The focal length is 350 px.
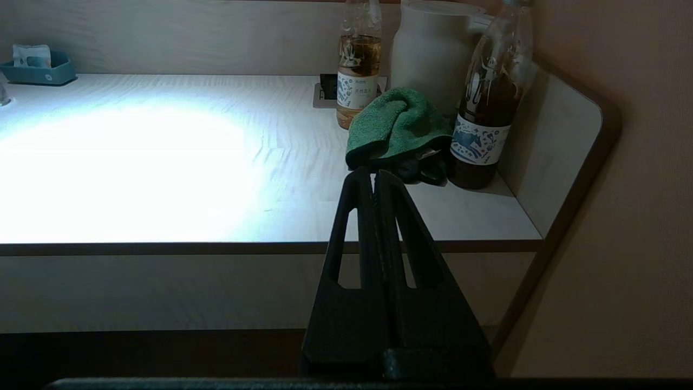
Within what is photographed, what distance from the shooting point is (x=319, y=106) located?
2.133 ft

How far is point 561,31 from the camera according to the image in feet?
1.255

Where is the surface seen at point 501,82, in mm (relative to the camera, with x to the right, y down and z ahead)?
(165, -122, 373)

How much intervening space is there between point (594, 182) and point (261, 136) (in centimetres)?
44.7

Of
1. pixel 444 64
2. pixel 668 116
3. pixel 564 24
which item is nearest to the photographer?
pixel 668 116

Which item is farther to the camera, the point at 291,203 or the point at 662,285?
the point at 291,203

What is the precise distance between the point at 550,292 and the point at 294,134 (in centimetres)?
42.4

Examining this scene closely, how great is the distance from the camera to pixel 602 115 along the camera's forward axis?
30.7 cm

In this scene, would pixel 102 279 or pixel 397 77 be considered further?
pixel 397 77

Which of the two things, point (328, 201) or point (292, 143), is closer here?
point (328, 201)

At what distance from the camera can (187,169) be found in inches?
18.77

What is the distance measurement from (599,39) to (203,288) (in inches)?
19.56

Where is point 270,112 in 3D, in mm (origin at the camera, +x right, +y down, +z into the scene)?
(-139, -148, 623)

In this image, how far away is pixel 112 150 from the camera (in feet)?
1.674

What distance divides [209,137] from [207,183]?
0.127 meters

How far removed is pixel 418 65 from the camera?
0.492 metres

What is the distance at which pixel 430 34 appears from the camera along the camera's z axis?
0.469 m

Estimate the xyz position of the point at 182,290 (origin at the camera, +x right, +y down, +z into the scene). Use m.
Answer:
(-0.197, 0.113, 0.412)

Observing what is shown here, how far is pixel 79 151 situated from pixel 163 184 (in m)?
0.172

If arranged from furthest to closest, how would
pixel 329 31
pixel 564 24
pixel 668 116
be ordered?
pixel 329 31
pixel 564 24
pixel 668 116

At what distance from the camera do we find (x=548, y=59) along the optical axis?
1.325ft

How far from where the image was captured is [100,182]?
44.8 centimetres

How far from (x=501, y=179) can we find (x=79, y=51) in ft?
2.833
